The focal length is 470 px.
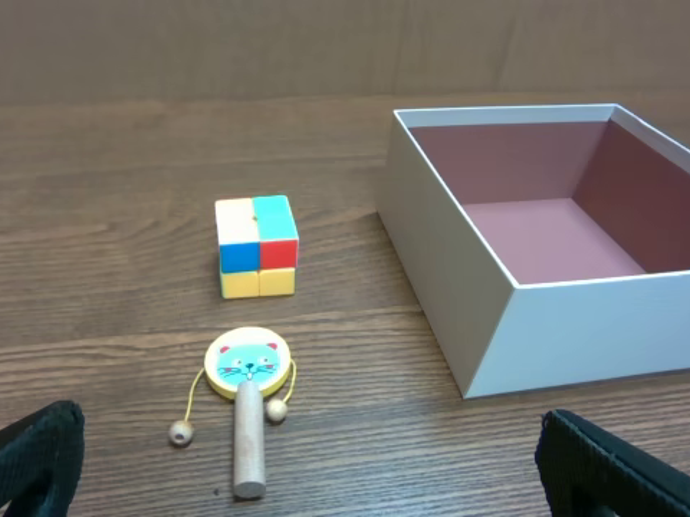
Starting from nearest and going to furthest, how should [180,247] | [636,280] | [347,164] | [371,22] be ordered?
1. [636,280]
2. [180,247]
3. [347,164]
4. [371,22]

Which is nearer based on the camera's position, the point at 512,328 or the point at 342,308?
the point at 512,328

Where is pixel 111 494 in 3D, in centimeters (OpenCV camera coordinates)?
(-11.1, 11.3, 21.3)

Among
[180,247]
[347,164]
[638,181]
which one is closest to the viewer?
[180,247]

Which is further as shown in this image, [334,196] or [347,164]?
[347,164]

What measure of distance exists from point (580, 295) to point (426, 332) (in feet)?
0.359

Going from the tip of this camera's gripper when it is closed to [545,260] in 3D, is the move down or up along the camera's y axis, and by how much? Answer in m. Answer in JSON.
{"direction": "up", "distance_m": 0.032}

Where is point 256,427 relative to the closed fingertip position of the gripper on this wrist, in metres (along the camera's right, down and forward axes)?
(-0.037, 0.050, 0.136)

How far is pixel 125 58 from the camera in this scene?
507mm

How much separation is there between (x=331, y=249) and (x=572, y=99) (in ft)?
1.546

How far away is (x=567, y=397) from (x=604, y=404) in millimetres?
21

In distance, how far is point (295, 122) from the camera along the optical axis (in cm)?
52.6

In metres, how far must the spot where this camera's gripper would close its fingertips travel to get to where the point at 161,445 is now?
0.176

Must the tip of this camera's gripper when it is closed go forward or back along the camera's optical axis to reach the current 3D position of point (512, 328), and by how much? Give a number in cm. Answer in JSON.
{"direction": "forward", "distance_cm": 13.4}

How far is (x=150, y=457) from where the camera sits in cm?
22.9

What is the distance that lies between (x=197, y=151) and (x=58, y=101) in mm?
207

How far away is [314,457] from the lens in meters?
0.238

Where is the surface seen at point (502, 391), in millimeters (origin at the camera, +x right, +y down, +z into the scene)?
(89, 75, 270)

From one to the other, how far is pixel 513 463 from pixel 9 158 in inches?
19.30

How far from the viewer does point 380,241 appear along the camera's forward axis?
1.240 feet

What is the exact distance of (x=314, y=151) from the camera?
0.480m

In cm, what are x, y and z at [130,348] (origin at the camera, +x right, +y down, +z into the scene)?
(-13.2, 5.5, 27.7)

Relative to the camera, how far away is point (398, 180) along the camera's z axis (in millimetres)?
350

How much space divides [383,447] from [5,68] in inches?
21.76

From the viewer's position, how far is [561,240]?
0.397 meters

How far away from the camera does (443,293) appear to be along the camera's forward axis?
0.287m
